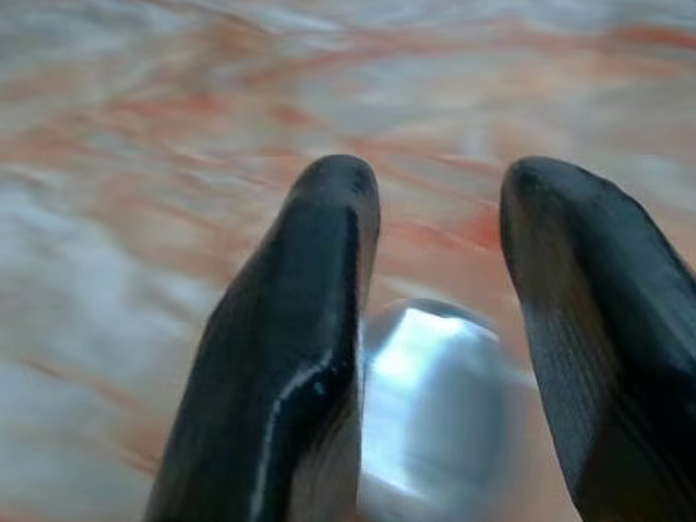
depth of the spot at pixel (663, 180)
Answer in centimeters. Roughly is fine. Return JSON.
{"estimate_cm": 24}
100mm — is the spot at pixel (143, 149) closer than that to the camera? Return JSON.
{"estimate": false}
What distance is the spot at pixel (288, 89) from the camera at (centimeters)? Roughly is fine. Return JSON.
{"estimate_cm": 31}
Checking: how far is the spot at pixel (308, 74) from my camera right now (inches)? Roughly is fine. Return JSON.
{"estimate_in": 13}
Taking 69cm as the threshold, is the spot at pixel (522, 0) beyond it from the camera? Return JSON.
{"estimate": false}
